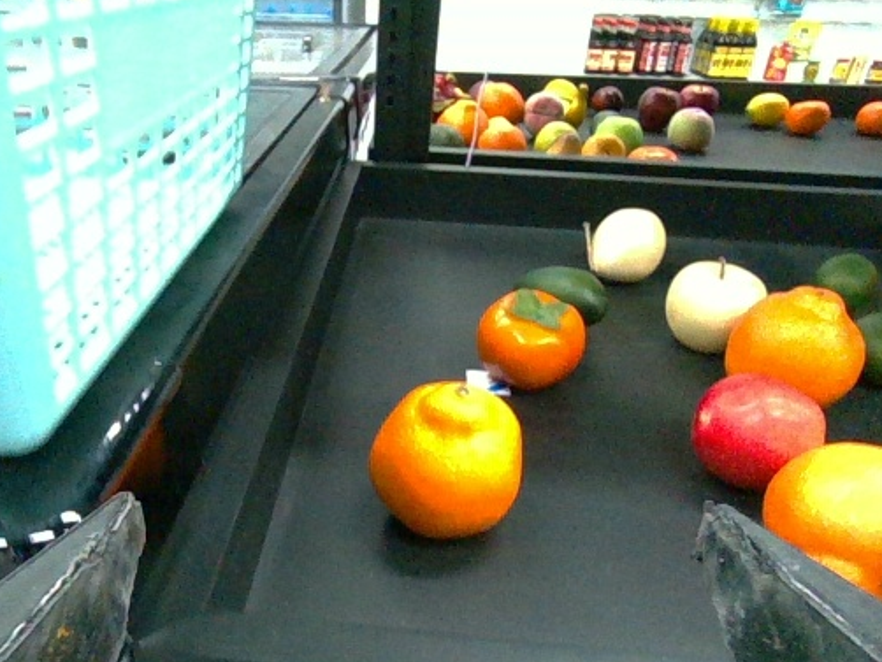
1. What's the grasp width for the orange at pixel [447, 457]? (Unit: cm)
Around 9.5 cm across.
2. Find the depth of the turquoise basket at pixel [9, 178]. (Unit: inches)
Roughly 7.5 in.
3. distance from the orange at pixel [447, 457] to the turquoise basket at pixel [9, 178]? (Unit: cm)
29.0 cm
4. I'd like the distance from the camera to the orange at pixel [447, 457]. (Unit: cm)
I'd estimate 41.8 cm.
